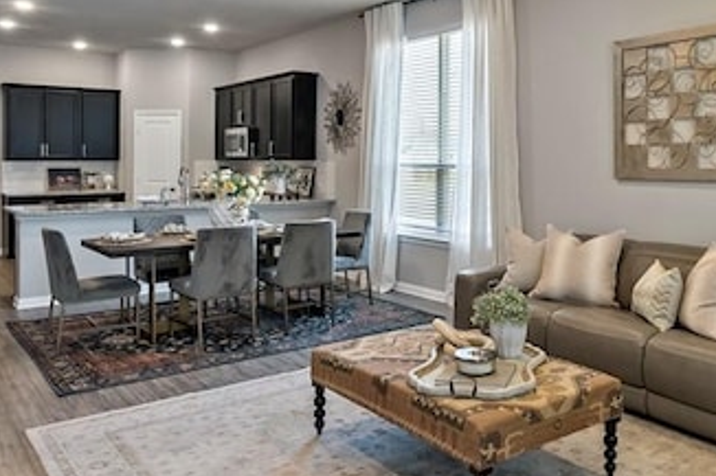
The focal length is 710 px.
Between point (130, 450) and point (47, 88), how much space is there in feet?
27.7

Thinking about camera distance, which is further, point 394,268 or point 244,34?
point 244,34

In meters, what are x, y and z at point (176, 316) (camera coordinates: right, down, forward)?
(-1.56, 0.66, 6.79)

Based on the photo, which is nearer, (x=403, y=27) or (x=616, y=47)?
(x=616, y=47)

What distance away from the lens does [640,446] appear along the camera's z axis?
11.6 ft

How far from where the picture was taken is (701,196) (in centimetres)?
434

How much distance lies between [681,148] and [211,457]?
10.8ft

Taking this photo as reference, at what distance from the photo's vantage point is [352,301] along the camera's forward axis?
283 inches

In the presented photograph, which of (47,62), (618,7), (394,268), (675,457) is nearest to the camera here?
(675,457)

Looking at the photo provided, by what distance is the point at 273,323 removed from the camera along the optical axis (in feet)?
21.0

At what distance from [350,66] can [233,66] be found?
3.60m

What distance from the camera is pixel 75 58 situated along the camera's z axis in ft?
37.1

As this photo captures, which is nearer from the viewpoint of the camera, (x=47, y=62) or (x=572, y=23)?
(x=572, y=23)

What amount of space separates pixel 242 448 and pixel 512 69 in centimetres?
352

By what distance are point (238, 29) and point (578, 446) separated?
23.1ft

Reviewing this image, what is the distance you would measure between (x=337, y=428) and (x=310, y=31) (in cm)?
607

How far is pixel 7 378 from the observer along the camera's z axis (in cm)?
510

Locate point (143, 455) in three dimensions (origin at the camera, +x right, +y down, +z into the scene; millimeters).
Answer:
(-993, 1019, 3792)

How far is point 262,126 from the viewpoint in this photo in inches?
372

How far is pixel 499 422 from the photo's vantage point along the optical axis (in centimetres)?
277

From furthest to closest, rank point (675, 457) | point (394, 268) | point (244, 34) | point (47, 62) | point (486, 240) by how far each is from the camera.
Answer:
1. point (47, 62)
2. point (244, 34)
3. point (394, 268)
4. point (486, 240)
5. point (675, 457)

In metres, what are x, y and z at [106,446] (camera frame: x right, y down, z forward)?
(-1.20, 1.00, 3.91)

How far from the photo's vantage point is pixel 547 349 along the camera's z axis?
4340mm
